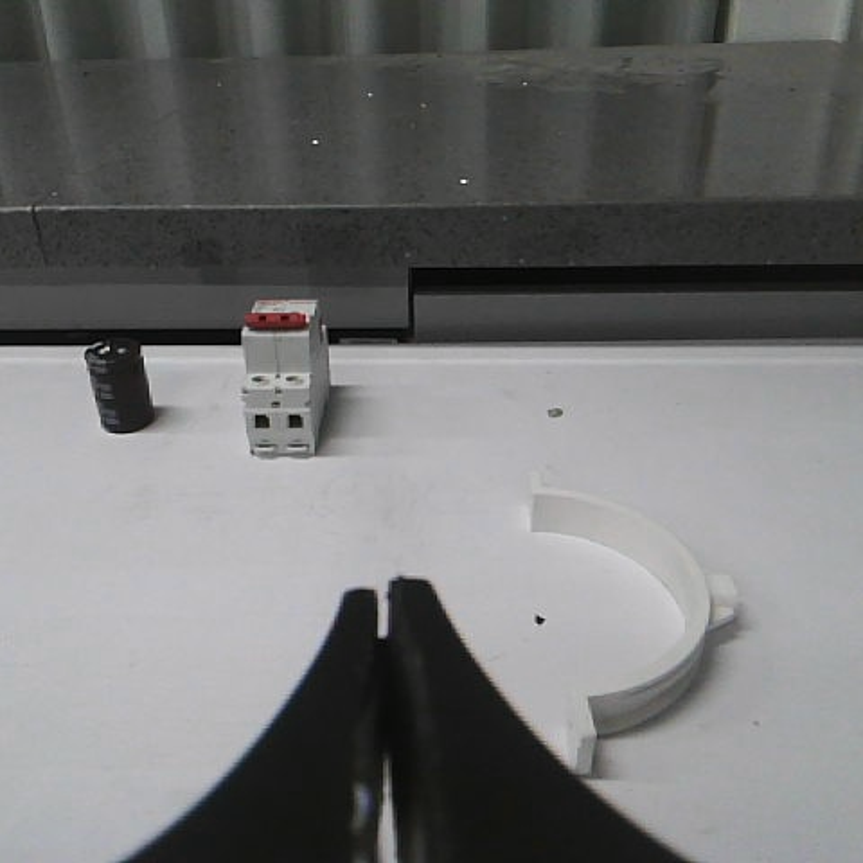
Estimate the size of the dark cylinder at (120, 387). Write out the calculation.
Actual size ≈ 5.1 cm
Opposite edges: (109, 341), (131, 429)
Size in pixels = √((131 - 109)² + (429 - 341)²) = 91 px
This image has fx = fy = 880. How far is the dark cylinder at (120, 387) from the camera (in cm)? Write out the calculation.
Depth = focal length × actual size / size in pixels = 880 × 5.1 / 91 = 49.3 cm
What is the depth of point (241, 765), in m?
0.07
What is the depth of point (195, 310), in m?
0.57
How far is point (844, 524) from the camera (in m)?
0.41
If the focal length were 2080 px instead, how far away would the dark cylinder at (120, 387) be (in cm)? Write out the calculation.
Depth = focal length × actual size / size in pixels = 2080 × 5.1 / 91 = 116.6 cm
